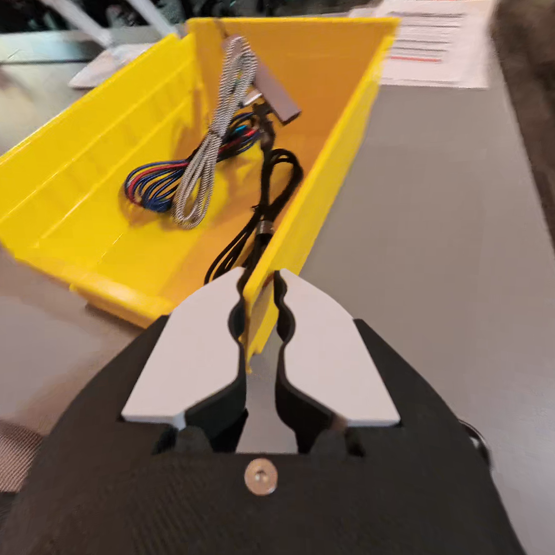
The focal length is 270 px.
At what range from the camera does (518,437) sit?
0.162 metres

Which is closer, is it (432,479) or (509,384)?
(432,479)

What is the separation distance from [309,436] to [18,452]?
11.75 inches

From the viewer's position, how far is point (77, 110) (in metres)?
0.213

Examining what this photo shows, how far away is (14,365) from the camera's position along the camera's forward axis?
0.674ft

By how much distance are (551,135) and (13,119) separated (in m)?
2.039

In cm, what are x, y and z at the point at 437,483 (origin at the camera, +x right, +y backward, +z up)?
(3.1, -5.4, -4.0)

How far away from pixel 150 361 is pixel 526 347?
0.754 feet

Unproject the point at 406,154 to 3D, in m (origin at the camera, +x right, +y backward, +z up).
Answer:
(0.134, -0.305, 0.130)

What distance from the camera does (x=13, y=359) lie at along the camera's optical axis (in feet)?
0.683

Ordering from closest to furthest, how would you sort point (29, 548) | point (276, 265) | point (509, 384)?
1. point (29, 548)
2. point (276, 265)
3. point (509, 384)

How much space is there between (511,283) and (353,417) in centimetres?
21.7

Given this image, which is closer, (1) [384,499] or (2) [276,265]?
(1) [384,499]

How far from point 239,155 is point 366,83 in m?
0.156

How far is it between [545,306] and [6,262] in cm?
47.1

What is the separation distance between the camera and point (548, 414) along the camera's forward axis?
168 mm

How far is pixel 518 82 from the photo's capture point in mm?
1692

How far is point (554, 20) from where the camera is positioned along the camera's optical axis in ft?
6.743

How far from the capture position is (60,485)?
0.048 m

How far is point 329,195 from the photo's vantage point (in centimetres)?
22.7

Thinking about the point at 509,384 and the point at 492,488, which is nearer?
the point at 492,488

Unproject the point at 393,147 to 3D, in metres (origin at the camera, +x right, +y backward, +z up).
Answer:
(0.124, -0.313, 0.141)

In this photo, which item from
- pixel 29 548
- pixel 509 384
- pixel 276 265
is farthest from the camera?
pixel 509 384
